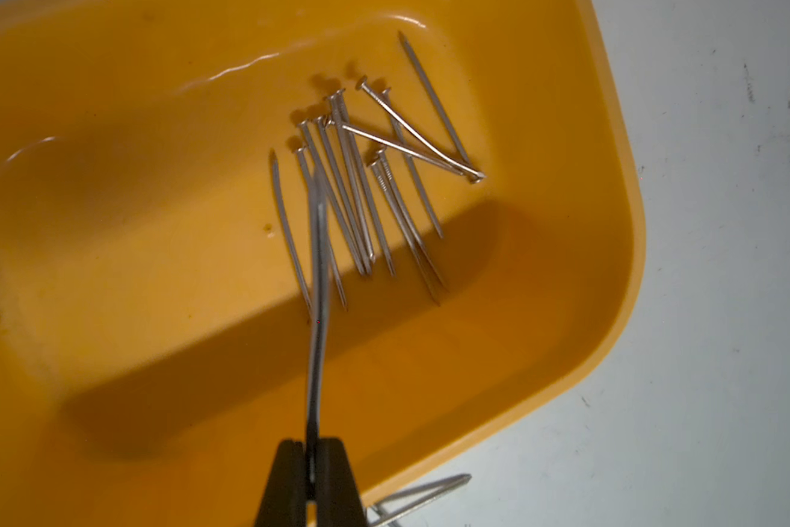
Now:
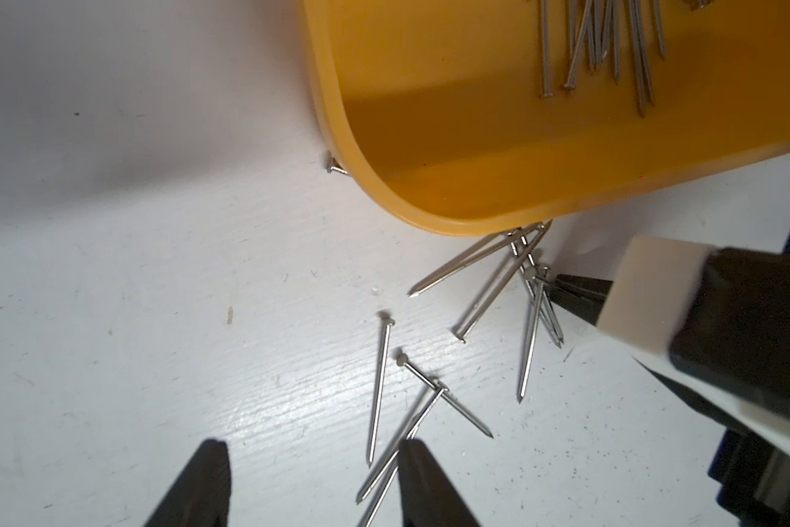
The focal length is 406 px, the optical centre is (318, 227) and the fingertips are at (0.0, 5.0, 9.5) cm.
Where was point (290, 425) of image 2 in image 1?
out of view
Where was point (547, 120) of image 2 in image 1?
[328, 339]
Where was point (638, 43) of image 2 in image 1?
[410, 236]
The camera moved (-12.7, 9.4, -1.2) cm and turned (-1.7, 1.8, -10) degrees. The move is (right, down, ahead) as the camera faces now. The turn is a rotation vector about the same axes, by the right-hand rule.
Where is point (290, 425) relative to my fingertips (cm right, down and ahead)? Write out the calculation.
In image 1: out of view, so can't triangulate
Depth by eye: about 19.9 cm
Right of the camera: about -1.4 cm
Down from the camera: about 9.1 cm
From the fingertips = (right, down, depth) - fingertips = (-1.4, 9.1, 19.9) - (0.0, 5.0, 9.5) = (-1.4, 4.1, 10.4) cm
If I closed now, would that point be between the fingertips? no
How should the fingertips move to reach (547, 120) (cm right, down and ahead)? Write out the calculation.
In image 1: (328, 339)
Lens distortion: small
Without the rotation = (328, 339) rotated by (1.7, -1.8, 10) degrees = (297, 325)
Disparity in x = 297 - 547 = -250 px
Pixels from centre = 297 - 318 = -21 px
Depth = (focal length * move right - pixels from centre * move ahead) / disparity = (406 * (-12.7) - (-21) * (-1.2)) / (-250) = (-5156.2 - 25.2) / (-250) = -5181.4 / (-250) = 20.7 cm
Right of the camera: about 11.7 cm
Down from the camera: about -5.1 cm
From the fingertips = (right, down, depth) - fingertips = (11.7, -5.1, 20.7) - (0.0, 5.0, 9.5) = (11.7, -10.1, 11.2) cm
If I closed now, would that point be between the fingertips? no
